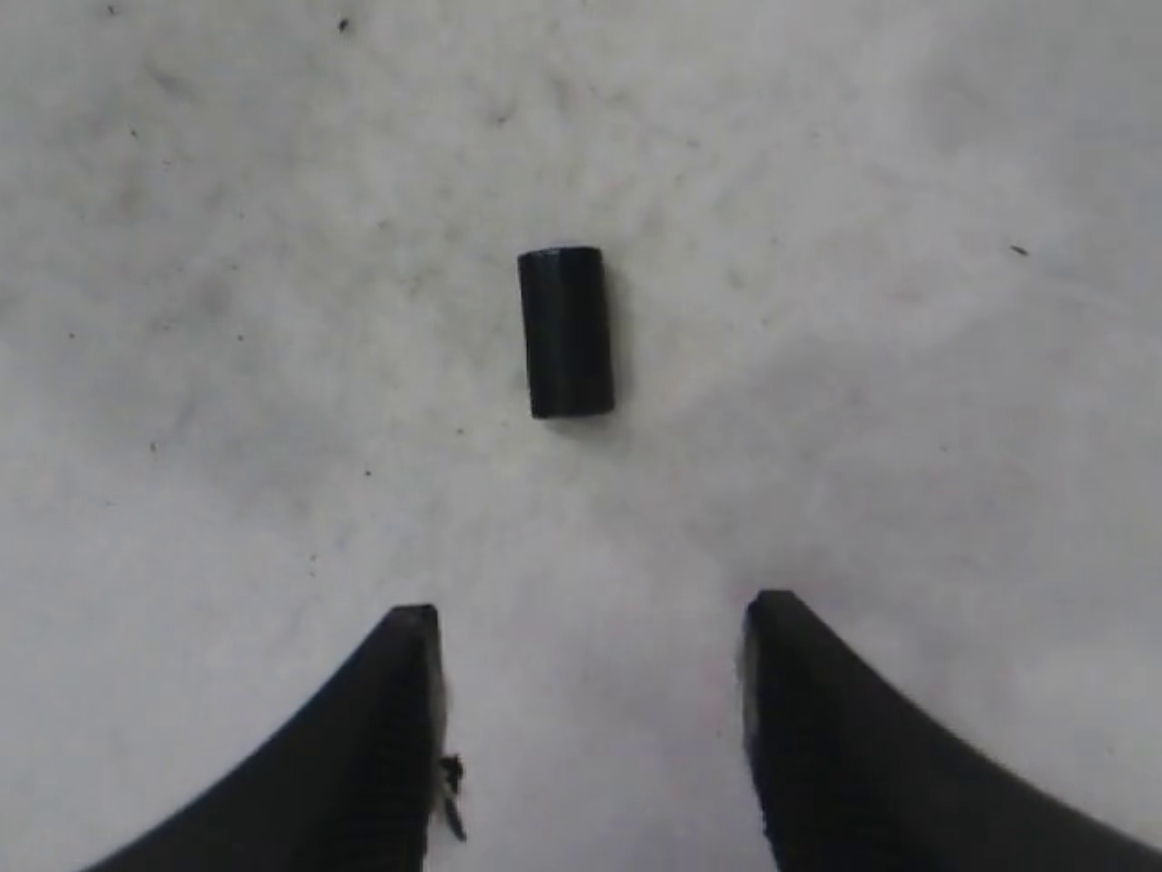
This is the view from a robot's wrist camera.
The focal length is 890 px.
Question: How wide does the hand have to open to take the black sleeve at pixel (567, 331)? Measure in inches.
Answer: Approx. 0.7 inches

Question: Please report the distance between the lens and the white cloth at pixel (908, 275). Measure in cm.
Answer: Approx. 19.3 centimetres

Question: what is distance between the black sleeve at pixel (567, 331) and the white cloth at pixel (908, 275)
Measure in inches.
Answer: Approx. 3.0 inches

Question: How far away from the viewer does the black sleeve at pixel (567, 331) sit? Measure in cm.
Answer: Approx. 18.6 centimetres

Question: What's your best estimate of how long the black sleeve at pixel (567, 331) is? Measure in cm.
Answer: Approx. 3.5 centimetres

